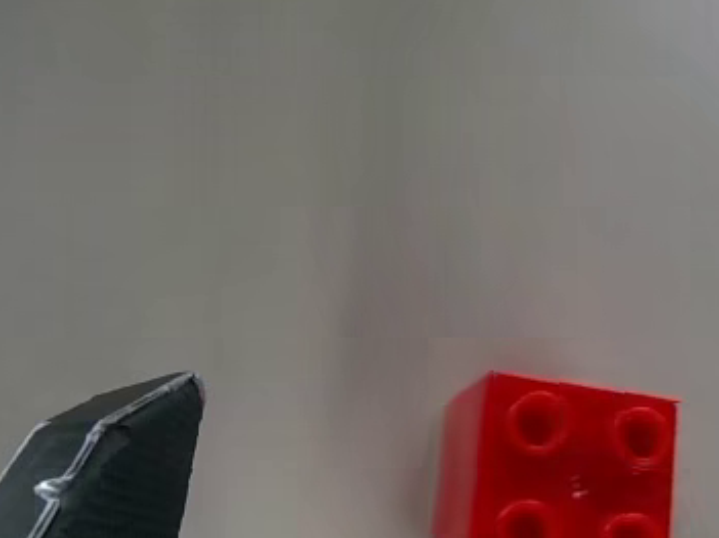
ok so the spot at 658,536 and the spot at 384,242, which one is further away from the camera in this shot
the spot at 384,242
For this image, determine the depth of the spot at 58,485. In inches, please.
approximately 2.7 inches
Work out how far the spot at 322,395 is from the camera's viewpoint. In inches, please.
approximately 5.8 inches
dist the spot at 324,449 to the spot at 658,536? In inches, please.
approximately 2.3 inches
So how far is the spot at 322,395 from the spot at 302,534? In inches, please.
approximately 1.0 inches
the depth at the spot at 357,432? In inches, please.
approximately 5.7 inches
